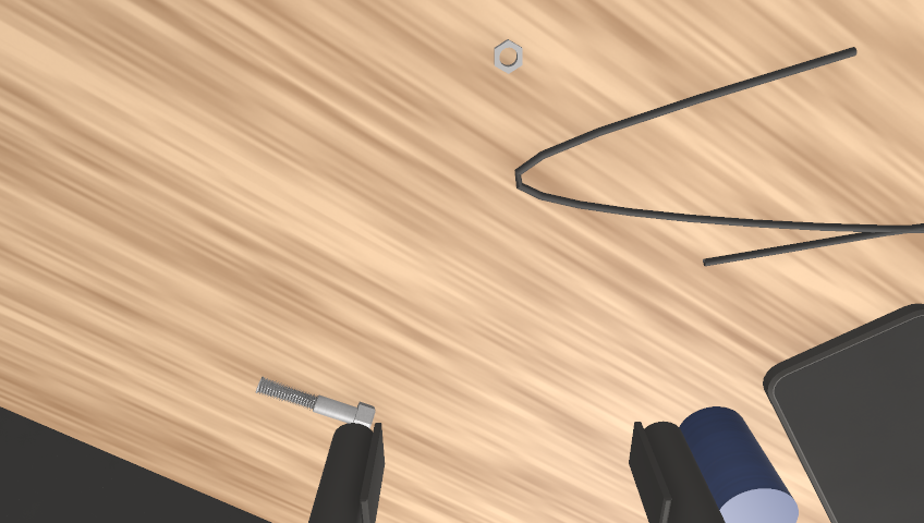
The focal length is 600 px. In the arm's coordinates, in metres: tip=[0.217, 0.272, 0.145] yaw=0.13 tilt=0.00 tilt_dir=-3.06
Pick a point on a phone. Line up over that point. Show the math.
Phone: at (860, 418)
Where the gripper would land: (491, 260)
Offset right in the image ≈ 0.166 m
Offset up in the image ≈ -0.075 m
Image right, in the arm's axes = (cos(yaw), sin(yaw)) = (cos(0.13), sin(0.13)) = (0.992, 0.130)
Image up, in the arm's axes = (-sin(yaw), cos(yaw)) = (-0.130, 0.992)
Move = offset right · image right + offset up · image up = 0.166 · (0.992, 0.130) + (-0.075) · (-0.130, 0.992) = (0.174, -0.053) m
Goal = tip + move = (0.217, 0.272) + (0.174, -0.053) = (0.391, 0.219) m
Length of the move = √(0.174² + (-0.053)²) = 0.182 m
Lined up to begin with (within 0.02 m)? 0.182 ≥ 0.02, so no
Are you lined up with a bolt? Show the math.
Bolt: at (318, 403)
Where the gripper would land: (491, 260)
Offset right in the image ≈ -0.075 m
Offset up in the image ≈ -0.066 m
Image right, in the arm's axes = (cos(yaw), sin(yaw)) = (cos(0.13), sin(0.13)) = (0.992, 0.130)
Image up, in the arm's axes = (-sin(yaw), cos(yaw)) = (-0.130, 0.992)
Move = offset right · image right + offset up · image up = -0.075 · (0.992, 0.130) + (-0.066) · (-0.130, 0.992) = (-0.066, -0.075) m
Goal = tip + move = (0.217, 0.272) + (-0.066, -0.075) = (0.151, 0.197) m
Length of the move = √((-0.066)² + (-0.075)²) = 0.100 m
Lined up (within 0.02 m)? 0.100 ≥ 0.02, so no
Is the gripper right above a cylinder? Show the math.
Cylinder: at (737, 469)
Where the gripper would land: (491, 260)
Offset right in the image ≈ 0.099 m
Offset up in the image ≈ -0.075 m
Image right, in the arm's axes = (cos(yaw), sin(yaw)) = (cos(0.13), sin(0.13)) = (0.992, 0.130)
Image up, in the arm's axes = (-sin(yaw), cos(yaw)) = (-0.130, 0.992)
Move = offset right · image right + offset up · image up = 0.099 · (0.992, 0.130) + (-0.075) · (-0.130, 0.992) = (0.108, -0.062) m
Goal = tip + move = (0.217, 0.272) + (0.108, -0.062) = (0.325, 0.210) m
Length of the move = √(0.108² + (-0.062)²) = 0.125 m
Lined up (within 0.02 m)? 0.125 ≥ 0.02, so no
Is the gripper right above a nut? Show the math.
Nut: at (514, 63)
Where the gripper would land: (491, 260)
Offset right in the image ≈ 0.007 m
Offset up in the image ≈ 0.077 m
Image right, in the arm's axes = (cos(yaw), sin(yaw)) = (cos(0.13), sin(0.13)) = (0.992, 0.130)
Image up, in the arm's axes = (-sin(yaw), cos(yaw)) = (-0.130, 0.992)
Move = offset right · image right + offset up · image up = 0.007 · (0.992, 0.130) + 0.077 · (-0.130, 0.992) = (-0.003, 0.077) m
Goal = tip + move = (0.217, 0.272) + (-0.003, 0.077) = (0.214, 0.349) m
Length of the move = √((-0.003)² + 0.077²) = 0.077 m
Lined up (within 0.02 m)? 0.077 ≥ 0.02, so no
